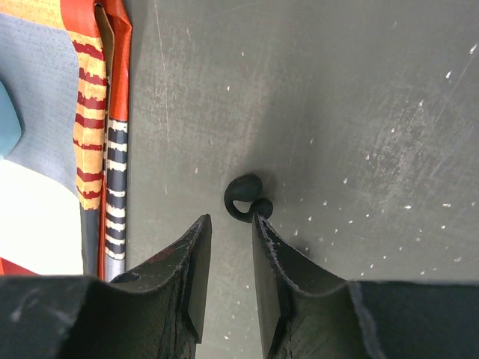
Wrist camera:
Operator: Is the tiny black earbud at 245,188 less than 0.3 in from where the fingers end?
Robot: no
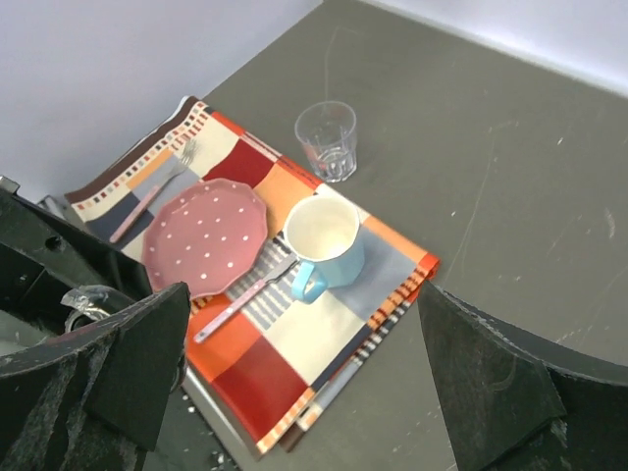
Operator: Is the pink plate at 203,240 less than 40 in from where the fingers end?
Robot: yes
